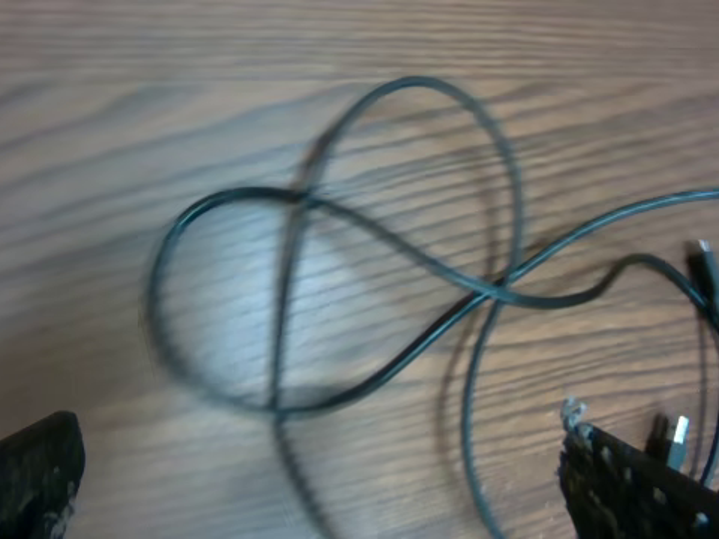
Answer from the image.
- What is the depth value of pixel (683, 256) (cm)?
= 27.5
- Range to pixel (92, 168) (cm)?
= 17.5
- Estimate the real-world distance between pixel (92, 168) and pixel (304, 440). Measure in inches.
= 5.2
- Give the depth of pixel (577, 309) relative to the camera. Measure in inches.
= 9.7
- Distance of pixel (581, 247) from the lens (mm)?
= 251
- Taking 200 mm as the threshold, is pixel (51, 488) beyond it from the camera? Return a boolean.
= false
